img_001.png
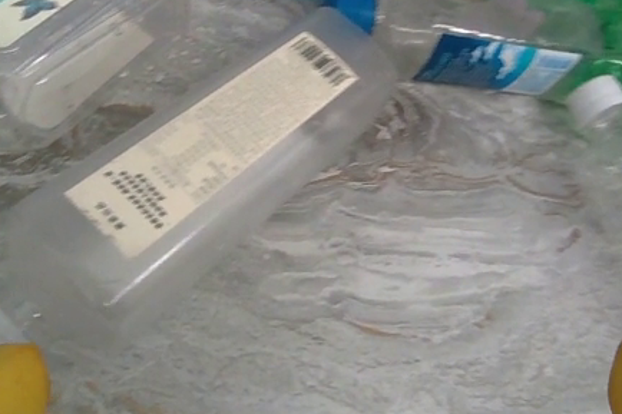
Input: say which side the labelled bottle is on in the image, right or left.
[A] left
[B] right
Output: [B]
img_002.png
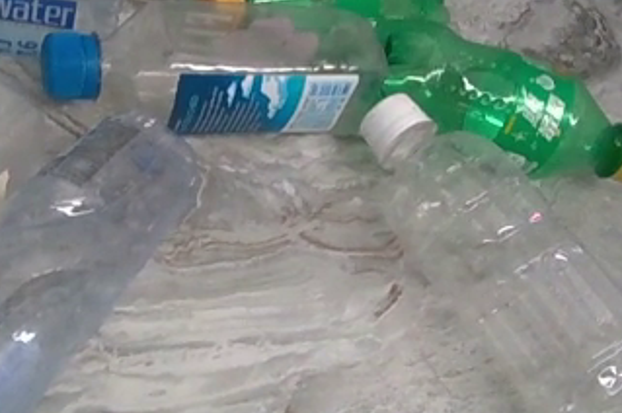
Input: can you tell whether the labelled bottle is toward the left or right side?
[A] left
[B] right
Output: [A]
